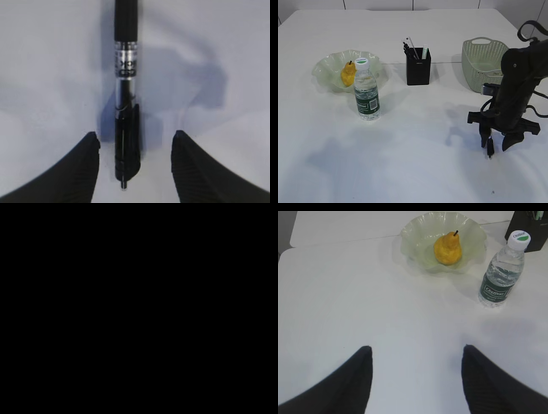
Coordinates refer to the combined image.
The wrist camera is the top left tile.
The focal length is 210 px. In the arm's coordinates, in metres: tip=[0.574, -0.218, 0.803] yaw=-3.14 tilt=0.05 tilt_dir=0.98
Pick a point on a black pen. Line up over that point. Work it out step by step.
Black pen: pixel (126, 84)
Spot straight below the gripper: (133, 136)
Offset right in the picture ≈ -0.004 m
Offset up in the picture ≈ 0.033 m
Picture right, in the arm's axes = (cos(yaw), sin(yaw)) = (cos(-3.14), sin(-3.14)) = (-1.000, -0.002)
Picture up, in the arm's axes = (-sin(yaw), cos(yaw)) = (0.002, -1.000)
Move = offset right × picture right + offset up × picture up = -0.004 × (-1.000, -0.002) + 0.033 × (0.002, -1.000) = (0.004, -0.033) m
Goal = tip + move = (0.574, -0.218) + (0.004, -0.033) = (0.578, -0.251) m
Distance to move = √(0.004² + (-0.033)²) = 0.033 m
Lined up to begin with (within 0.02 m)? 0.033 ≥ 0.02, so no
